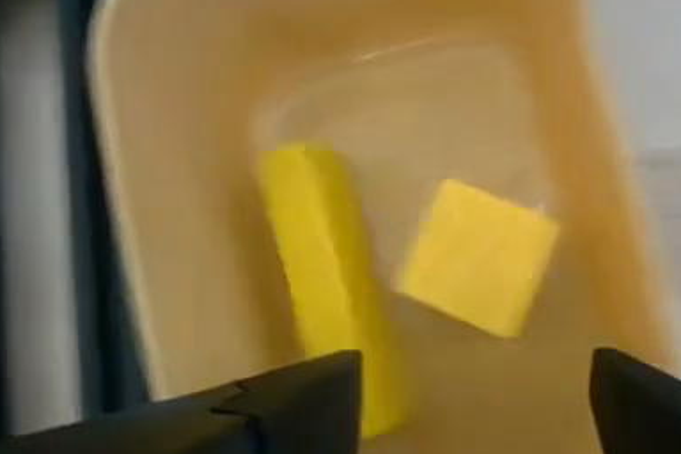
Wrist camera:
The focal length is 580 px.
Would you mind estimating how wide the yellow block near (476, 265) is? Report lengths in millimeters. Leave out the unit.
30
